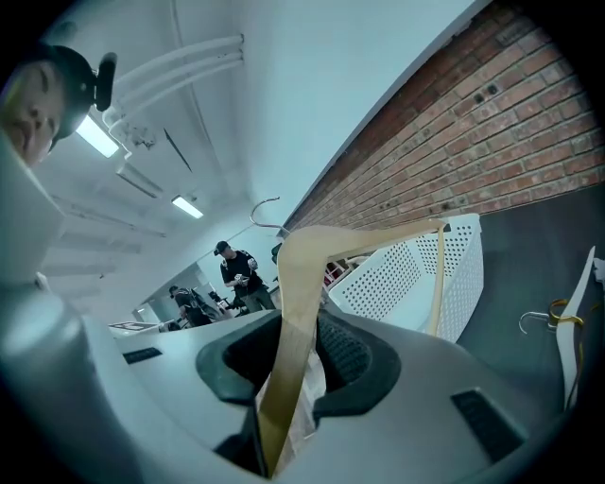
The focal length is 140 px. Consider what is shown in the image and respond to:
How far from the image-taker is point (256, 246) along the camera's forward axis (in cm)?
407.8

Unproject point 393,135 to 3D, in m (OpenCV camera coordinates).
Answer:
(0.486, -0.532, 0.562)

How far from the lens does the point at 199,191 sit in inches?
111.78

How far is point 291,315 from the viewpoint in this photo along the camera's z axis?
9.8cm

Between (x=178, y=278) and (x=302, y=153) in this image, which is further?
(x=178, y=278)

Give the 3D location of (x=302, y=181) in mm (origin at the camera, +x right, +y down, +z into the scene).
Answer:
(27, -558, 1344)

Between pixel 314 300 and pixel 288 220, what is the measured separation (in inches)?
106.80

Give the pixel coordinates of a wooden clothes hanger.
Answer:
[296, 302]

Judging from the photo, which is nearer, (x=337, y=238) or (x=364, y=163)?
(x=337, y=238)

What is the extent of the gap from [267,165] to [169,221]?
10.948ft

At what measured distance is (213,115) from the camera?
4.640 feet

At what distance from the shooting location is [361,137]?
2.349ft

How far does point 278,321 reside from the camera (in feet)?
0.312

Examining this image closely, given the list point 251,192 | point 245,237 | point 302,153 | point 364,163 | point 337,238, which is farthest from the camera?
point 245,237

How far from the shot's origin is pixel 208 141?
179.4cm

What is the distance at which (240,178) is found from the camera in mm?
3338

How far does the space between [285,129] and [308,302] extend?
135.4cm

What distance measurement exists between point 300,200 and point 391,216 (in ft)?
3.320
